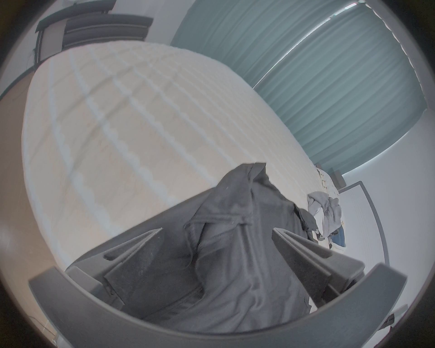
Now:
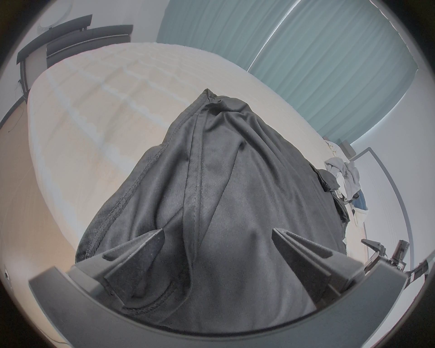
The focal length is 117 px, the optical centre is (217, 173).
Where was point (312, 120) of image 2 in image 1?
[308, 146]
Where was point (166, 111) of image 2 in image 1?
[134, 138]
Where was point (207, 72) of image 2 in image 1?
[202, 87]
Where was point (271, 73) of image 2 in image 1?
[276, 94]
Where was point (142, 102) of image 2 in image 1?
[114, 125]
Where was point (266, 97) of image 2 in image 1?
[260, 121]
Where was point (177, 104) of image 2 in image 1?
[149, 130]
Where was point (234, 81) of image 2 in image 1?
[229, 101]
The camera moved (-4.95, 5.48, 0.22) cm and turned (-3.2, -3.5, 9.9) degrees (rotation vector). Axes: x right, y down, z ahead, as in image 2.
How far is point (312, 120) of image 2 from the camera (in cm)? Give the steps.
Match in image 1: (308, 146)
Lens distortion: too large to triangulate
Estimated depth ≈ 117.8 cm
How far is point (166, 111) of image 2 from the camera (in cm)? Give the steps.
Match in image 1: (134, 138)
Lens distortion: too large to triangulate
Estimated depth ≈ 15.9 cm
